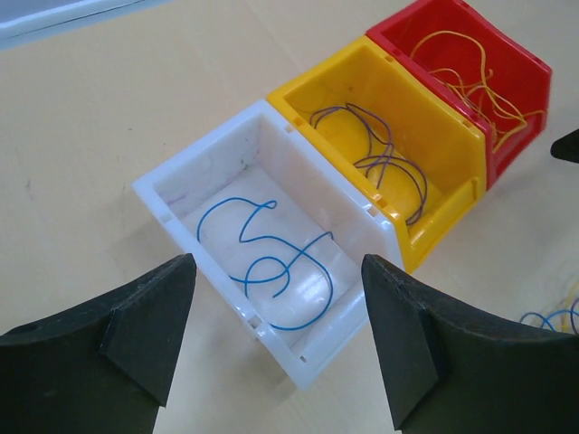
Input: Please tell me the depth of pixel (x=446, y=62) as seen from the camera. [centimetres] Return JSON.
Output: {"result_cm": 38.2}
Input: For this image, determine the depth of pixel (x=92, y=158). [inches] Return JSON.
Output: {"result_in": 12.7}
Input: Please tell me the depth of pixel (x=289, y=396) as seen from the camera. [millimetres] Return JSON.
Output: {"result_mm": 274}
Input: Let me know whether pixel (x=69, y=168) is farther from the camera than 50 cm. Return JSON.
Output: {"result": false}
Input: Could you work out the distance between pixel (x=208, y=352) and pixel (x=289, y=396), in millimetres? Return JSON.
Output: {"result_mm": 72}
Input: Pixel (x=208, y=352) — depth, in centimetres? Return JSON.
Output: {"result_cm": 27.8}
